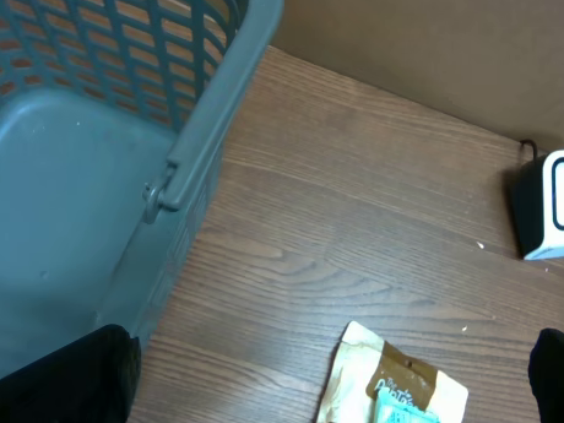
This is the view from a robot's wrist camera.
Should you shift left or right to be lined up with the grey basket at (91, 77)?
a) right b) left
b
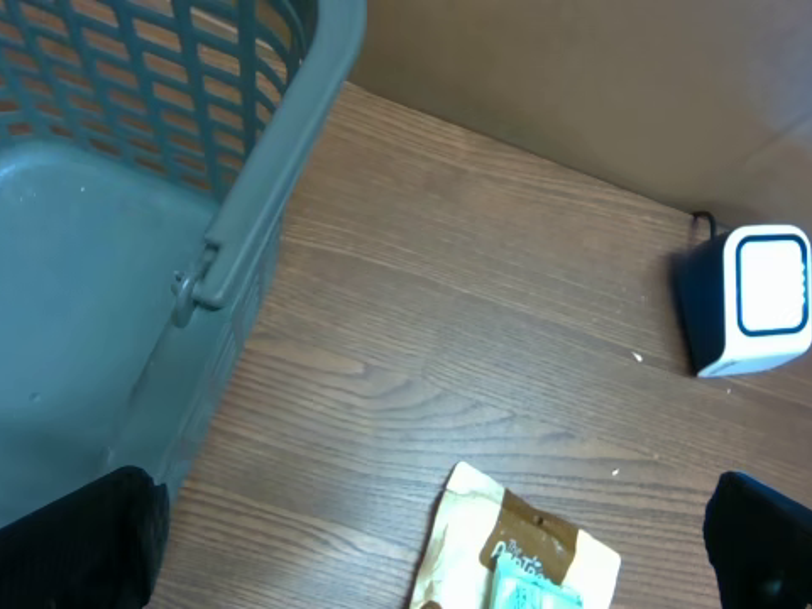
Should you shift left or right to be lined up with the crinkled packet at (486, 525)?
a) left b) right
b
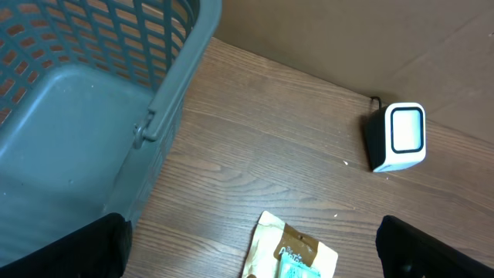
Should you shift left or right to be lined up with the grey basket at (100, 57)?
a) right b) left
b
